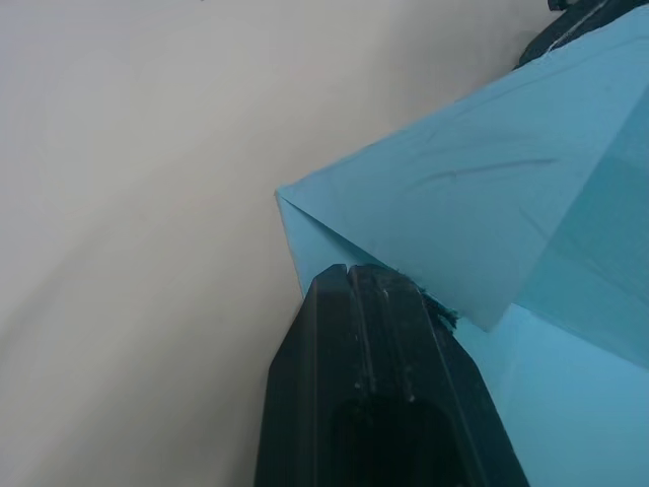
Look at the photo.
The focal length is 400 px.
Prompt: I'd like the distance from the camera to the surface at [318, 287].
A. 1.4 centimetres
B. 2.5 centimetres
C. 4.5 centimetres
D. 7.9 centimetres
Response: D. 7.9 centimetres

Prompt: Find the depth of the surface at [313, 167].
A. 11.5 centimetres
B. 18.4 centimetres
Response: A. 11.5 centimetres

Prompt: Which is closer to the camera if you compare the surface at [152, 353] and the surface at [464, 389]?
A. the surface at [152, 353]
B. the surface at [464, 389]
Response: B. the surface at [464, 389]

